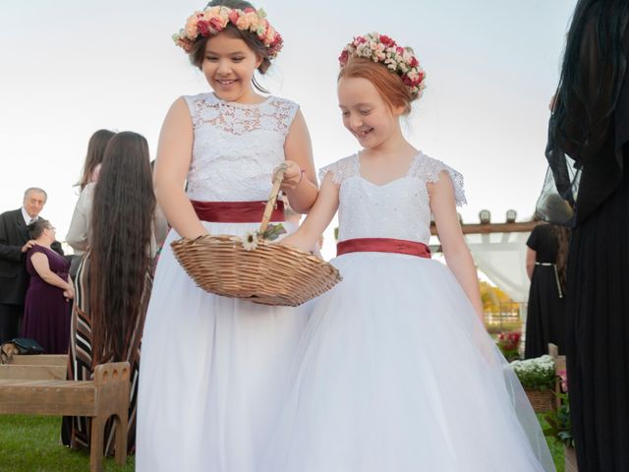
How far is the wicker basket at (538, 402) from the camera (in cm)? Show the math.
Opposite edges: (527, 398), (554, 398)
Actual size ≈ 23.1 cm
Apparent size = 554 - 527 = 27 px
Focal length ≈ 800 px
Depth = focal length * actual size / apparent size = 800 * 23.1 / 27 = 684.4 cm
